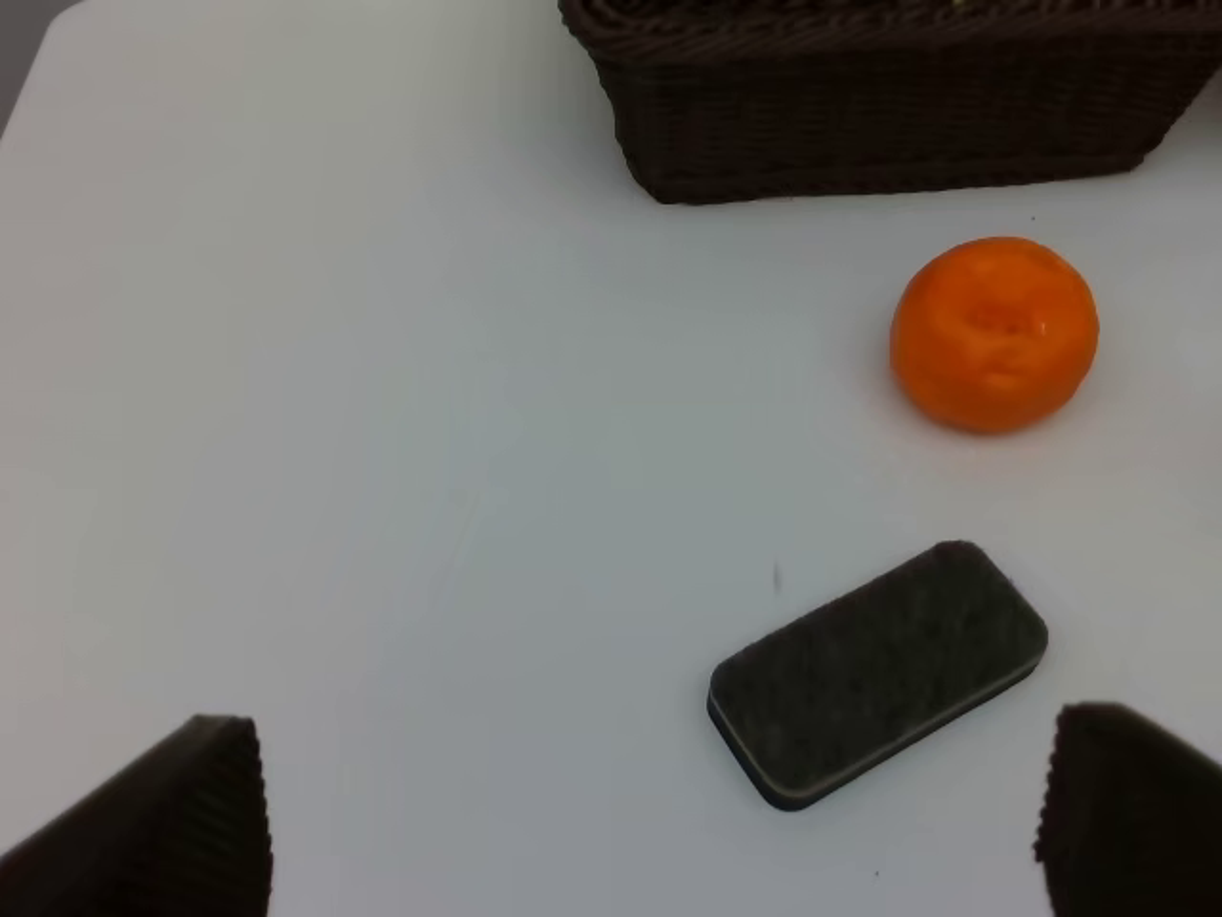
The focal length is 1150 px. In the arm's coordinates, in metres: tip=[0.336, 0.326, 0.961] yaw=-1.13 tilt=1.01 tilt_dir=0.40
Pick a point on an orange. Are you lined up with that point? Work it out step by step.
Orange: pixel (993, 335)
Going straight down, the gripper lands: below the image
Gap right in the image ≈ 0.144 m
Gap up in the image ≈ 0.231 m
Image right, in the arm's axes = (cos(yaw), sin(yaw)) = (cos(-1.13), sin(-1.13)) = (0.427, -0.904)
Image up, in the arm's axes = (-sin(yaw), cos(yaw)) = (0.904, 0.427)
Move = gap right × image right + gap up × image up = 0.144 × (0.427, -0.904) + 0.231 × (0.904, 0.427) = (0.270, -0.032) m
New position = tip + move = (0.336, 0.326) + (0.270, -0.032) = (0.606, 0.294) m
Length of the move = √(0.270² + (-0.032)²) = 0.272 m
Lined up (within 0.02 m)? 0.272 ≥ 0.02, so no
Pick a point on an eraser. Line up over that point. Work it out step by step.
Eraser: pixel (879, 669)
Going straight down, the gripper lands: below the image
Gap right in the image ≈ 0.095 m
Gap up in the image ≈ 0.114 m
Image right, in the arm's axes = (cos(yaw), sin(yaw)) = (cos(-1.13), sin(-1.13)) = (0.427, -0.904)
Image up, in the arm's axes = (-sin(yaw), cos(yaw)) = (0.904, 0.427)
Move = gap right × image right + gap up × image up = 0.095 × (0.427, -0.904) + 0.114 × (0.904, 0.427) = (0.144, -0.037) m
New position = tip + move = (0.336, 0.326) + (0.144, -0.037) = (0.480, 0.289) m
Length of the move = √(0.144² + (-0.037)²) = 0.149 m
Lined up to begin with (within 0.02 m)? 0.149 ≥ 0.02, so no
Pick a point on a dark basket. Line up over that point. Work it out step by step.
Dark basket: pixel (879, 115)
Going straight down, the gripper lands: below the image
Gap right in the image ≈ 0.116 m
Gap up in the image ≈ 0.345 m
Image right, in the arm's axes = (cos(yaw), sin(yaw)) = (cos(-1.13), sin(-1.13)) = (0.427, -0.904)
Image up, in the arm's axes = (-sin(yaw), cos(yaw)) = (0.904, 0.427)
Move = gap right × image right + gap up × image up = 0.116 × (0.427, -0.904) + 0.345 × (0.904, 0.427) = (0.361, 0.042) m
New position = tip + move = (0.336, 0.326) + (0.361, 0.042) = (0.697, 0.368) m
Length of the move = √(0.361² + 0.042²) = 0.363 m
Lined up to begin with (within 0.02 m)? 0.363 ≥ 0.02, so no
